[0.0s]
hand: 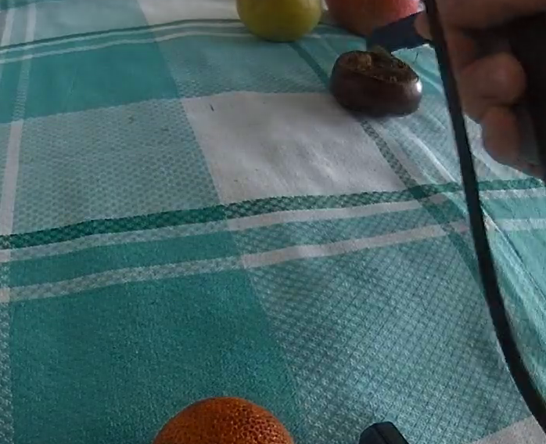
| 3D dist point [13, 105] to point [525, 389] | 0.24 m |
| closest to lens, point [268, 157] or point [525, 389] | Point [525, 389] |
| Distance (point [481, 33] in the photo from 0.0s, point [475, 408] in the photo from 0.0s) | 0.11 m |
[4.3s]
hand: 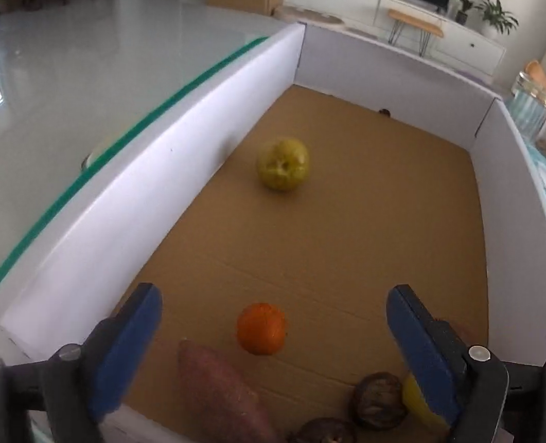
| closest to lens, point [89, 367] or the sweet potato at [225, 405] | Point [89, 367] |
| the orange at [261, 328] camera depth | 0.17 m |
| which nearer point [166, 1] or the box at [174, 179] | The box at [174, 179] |
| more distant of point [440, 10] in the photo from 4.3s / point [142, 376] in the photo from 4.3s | Point [440, 10] in the photo from 4.3s |
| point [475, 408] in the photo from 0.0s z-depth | 0.13 m |
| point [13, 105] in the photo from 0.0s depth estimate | 0.20 m |
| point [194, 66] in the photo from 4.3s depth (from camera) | 1.61 m |
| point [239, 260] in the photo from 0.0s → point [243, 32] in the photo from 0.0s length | 0.18 m |
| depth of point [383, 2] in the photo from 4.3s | 2.06 m |
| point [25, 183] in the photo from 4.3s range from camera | 0.98 m |
